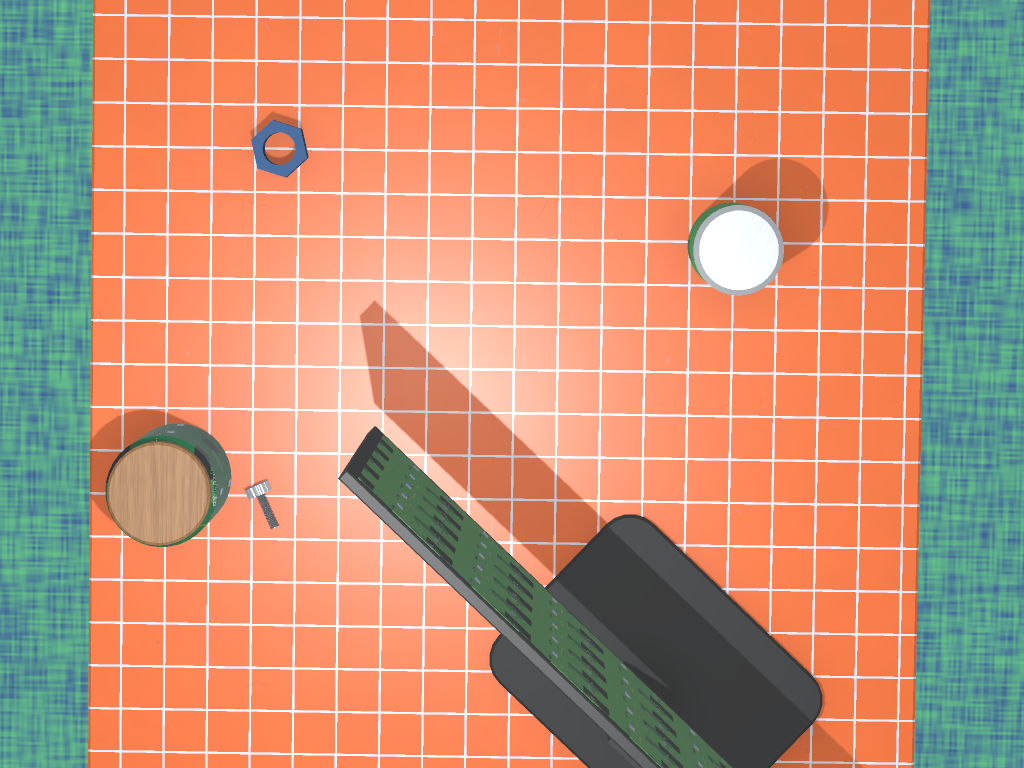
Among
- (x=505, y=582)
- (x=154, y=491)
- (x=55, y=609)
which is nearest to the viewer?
(x=505, y=582)

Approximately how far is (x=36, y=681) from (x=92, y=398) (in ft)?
3.23

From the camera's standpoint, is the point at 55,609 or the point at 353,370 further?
the point at 55,609

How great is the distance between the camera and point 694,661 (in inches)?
109.01

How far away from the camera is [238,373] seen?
2769 mm

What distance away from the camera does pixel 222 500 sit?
8.916 feet

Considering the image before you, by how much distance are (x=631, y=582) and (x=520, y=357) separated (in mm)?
192

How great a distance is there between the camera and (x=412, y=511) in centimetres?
236.3

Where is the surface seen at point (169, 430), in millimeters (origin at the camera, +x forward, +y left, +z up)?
(2696, 255, -35)

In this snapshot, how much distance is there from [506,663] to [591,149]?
0.40m

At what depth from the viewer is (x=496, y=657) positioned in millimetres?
2770

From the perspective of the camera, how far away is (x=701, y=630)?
276.7 cm

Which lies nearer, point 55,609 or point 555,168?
point 555,168

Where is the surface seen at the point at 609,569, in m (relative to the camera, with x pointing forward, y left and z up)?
(2.765, -0.074, -0.142)

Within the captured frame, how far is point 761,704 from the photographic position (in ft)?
9.09

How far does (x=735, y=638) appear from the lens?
2767 millimetres

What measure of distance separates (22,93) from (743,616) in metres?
1.21
